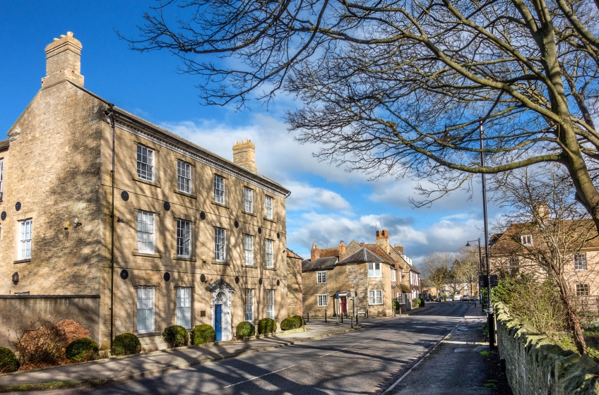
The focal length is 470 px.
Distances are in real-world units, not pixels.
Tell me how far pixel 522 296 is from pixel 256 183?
19.4 meters

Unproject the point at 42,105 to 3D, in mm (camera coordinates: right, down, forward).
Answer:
(-12328, -4414, 22734)

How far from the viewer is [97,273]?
19.1 m

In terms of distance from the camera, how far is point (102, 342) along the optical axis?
61.1 feet

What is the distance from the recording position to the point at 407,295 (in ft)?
233

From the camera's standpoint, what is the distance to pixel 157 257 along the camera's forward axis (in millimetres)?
22328

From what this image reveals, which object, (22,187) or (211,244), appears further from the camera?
(211,244)

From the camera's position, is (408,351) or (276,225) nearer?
(408,351)

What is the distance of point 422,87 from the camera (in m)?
8.53

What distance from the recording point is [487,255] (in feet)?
77.4

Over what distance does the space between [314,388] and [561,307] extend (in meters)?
9.73

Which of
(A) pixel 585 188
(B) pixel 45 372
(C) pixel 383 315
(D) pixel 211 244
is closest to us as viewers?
(A) pixel 585 188

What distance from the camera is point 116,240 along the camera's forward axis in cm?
2017

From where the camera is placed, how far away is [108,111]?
20.3m

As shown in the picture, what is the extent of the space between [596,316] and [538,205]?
6.80 meters

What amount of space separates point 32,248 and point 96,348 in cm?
629

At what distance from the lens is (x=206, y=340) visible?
2414 centimetres

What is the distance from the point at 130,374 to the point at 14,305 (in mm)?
5020

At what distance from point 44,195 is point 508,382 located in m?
19.9

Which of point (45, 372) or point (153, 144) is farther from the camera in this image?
point (153, 144)

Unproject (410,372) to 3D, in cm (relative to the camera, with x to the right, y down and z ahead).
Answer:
(337, 532, 1439)

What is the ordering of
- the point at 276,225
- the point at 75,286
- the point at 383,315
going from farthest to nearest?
the point at 383,315 → the point at 276,225 → the point at 75,286

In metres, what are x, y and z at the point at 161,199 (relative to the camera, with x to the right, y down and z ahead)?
(-6.71, 0.12, 23.08)
